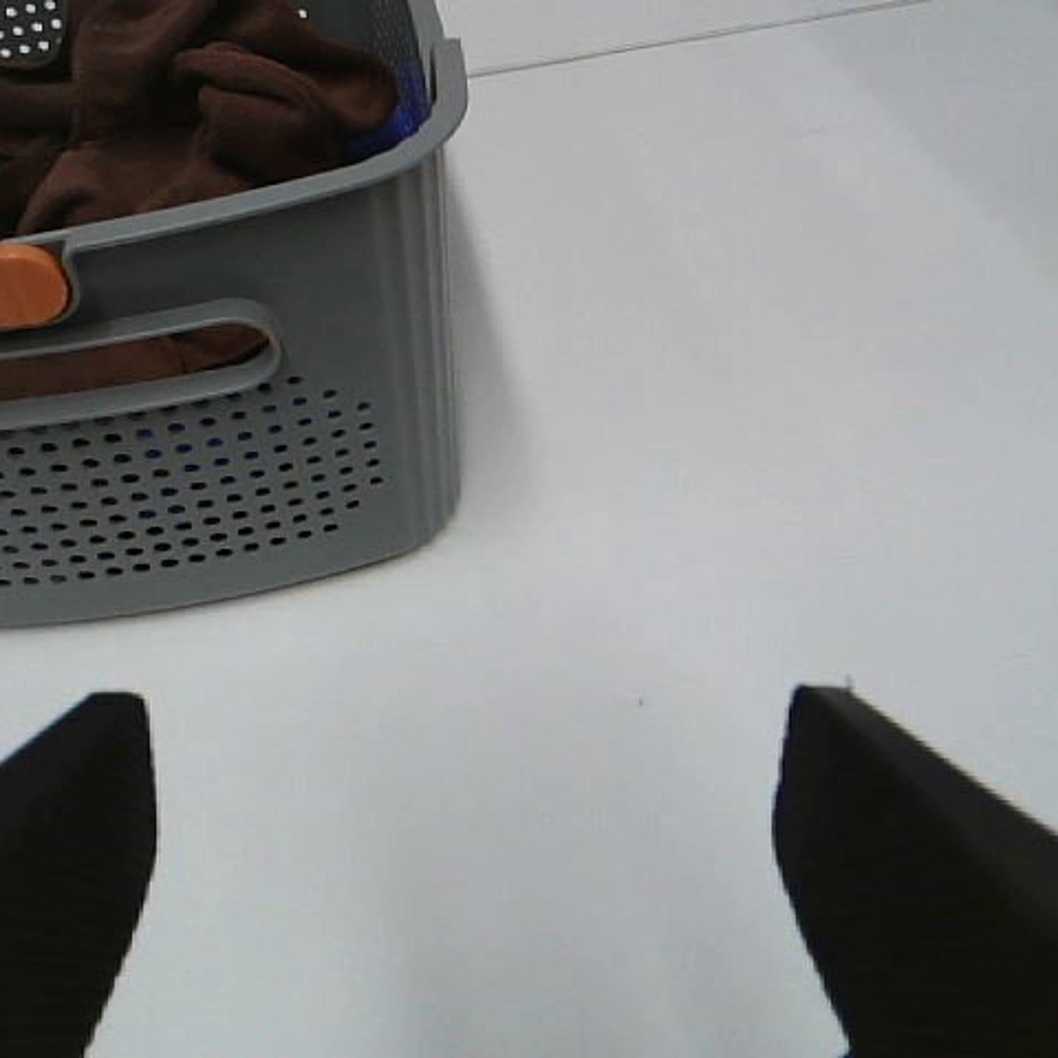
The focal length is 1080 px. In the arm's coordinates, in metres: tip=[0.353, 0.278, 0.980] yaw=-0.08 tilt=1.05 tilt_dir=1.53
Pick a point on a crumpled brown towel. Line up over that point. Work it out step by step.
Crumpled brown towel: pixel (184, 122)
Where the gripper would land: below the picture
Error right in the picture ≈ -0.122 m
Error up in the picture ≈ 0.352 m
Picture right, in the arm's axes = (cos(yaw), sin(yaw)) = (cos(-0.08), sin(-0.08)) = (0.997, -0.080)
Picture up, in the arm's axes = (-sin(yaw), cos(yaw)) = (0.080, 0.997)
Move = error right × picture right + error up × picture up = -0.122 × (0.997, -0.080) + 0.352 × (0.080, 0.997) = (-0.093, 0.361) m
New position = tip + move = (0.353, 0.278) + (-0.093, 0.361) = (0.260, 0.639) m
Distance to move = √((-0.093)² + 0.361²) = 0.373 m
Lined up before moving (within 0.02 m)? 0.373 ≥ 0.02, so no
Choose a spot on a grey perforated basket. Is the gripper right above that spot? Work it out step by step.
Grey perforated basket: pixel (162, 472)
Where the gripper would land: below the picture
Error right in the picture ≈ -0.108 m
Error up in the picture ≈ 0.183 m
Picture right, in the arm's axes = (cos(yaw), sin(yaw)) = (cos(-0.08), sin(-0.08)) = (0.997, -0.080)
Picture up, in the arm's axes = (-sin(yaw), cos(yaw)) = (0.080, 0.997)
Move = error right × picture right + error up × picture up = -0.108 × (0.997, -0.080) + 0.183 × (0.080, 0.997) = (-0.093, 0.191) m
New position = tip + move = (0.353, 0.278) + (-0.093, 0.191) = (0.260, 0.469) m
Distance to move = √((-0.093)² + 0.191²) = 0.212 m
Lined up (within 0.02 m)? 0.212 ≥ 0.02, so no
